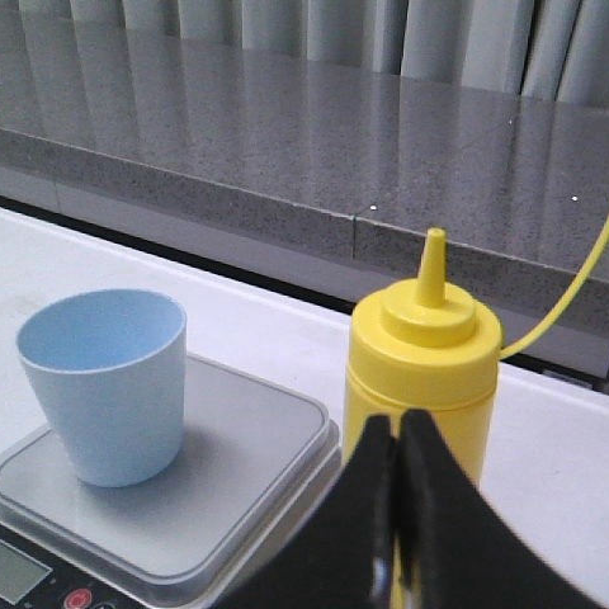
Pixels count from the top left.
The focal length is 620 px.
Judging from the image, the cup at (105, 379) is about four inches long.
Between the cup at (105, 379) and the bottle at (423, 363), the one that lies farther from the camera is the cup.
